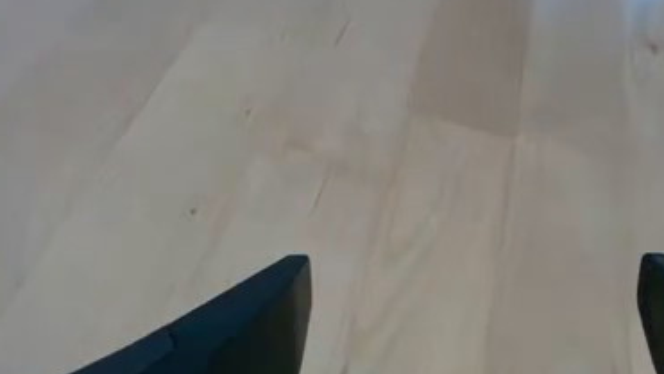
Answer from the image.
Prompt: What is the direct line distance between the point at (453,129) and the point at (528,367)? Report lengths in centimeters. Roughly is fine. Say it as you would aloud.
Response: ten centimetres

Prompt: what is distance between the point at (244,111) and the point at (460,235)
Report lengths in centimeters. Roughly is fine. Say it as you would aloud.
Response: nine centimetres

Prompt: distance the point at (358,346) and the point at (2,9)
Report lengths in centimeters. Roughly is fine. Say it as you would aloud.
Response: twenty centimetres

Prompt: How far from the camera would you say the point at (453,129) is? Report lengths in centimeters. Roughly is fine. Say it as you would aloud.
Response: twenty-three centimetres

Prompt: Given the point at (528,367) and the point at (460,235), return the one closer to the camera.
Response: the point at (528,367)

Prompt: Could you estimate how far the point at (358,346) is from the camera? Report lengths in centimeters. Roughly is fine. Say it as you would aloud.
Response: eighteen centimetres

